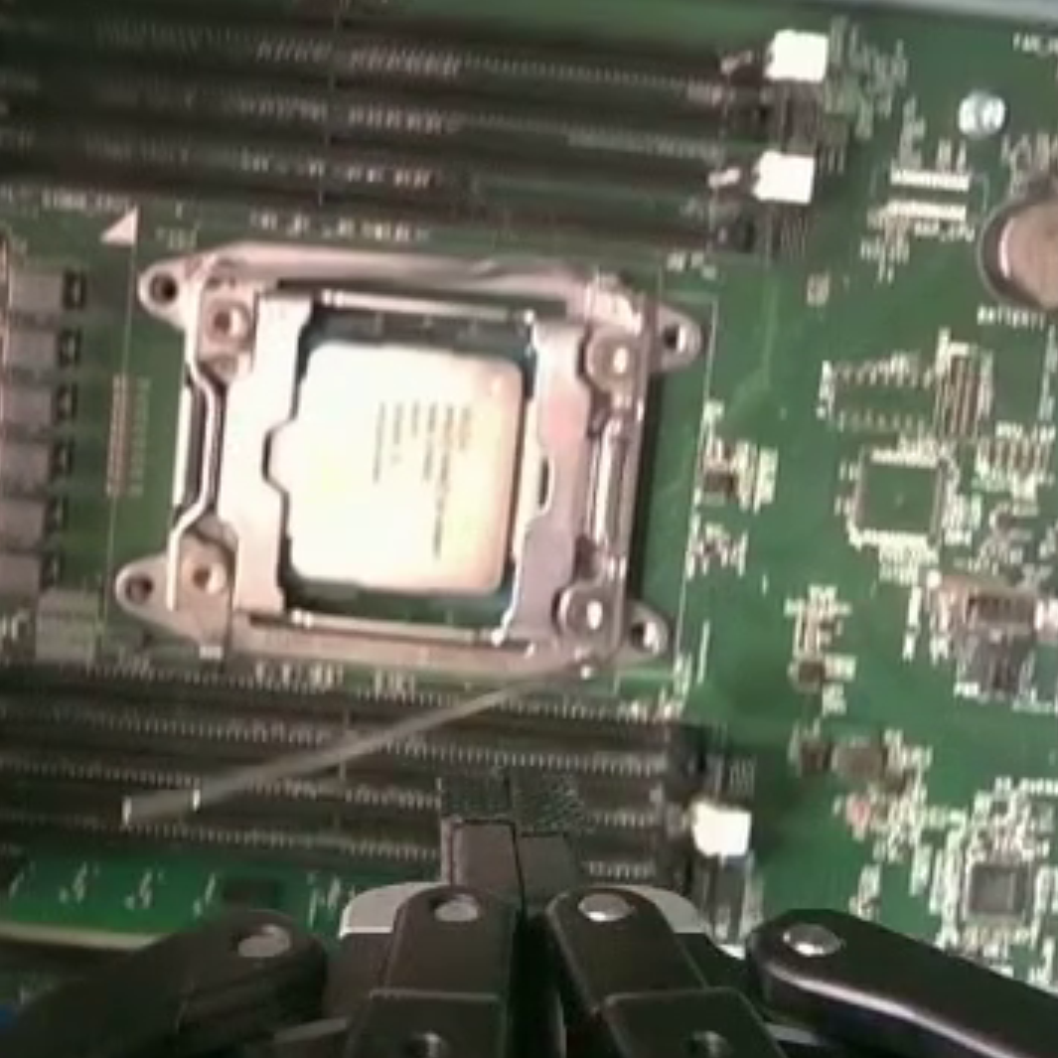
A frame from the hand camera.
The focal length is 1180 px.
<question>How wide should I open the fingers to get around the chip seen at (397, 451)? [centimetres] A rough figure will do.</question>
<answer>4</answer>
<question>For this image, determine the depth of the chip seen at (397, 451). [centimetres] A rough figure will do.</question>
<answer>22</answer>
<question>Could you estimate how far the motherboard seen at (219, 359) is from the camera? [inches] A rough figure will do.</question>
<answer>9</answer>
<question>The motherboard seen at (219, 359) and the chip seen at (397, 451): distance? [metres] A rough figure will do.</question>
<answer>0.04</answer>
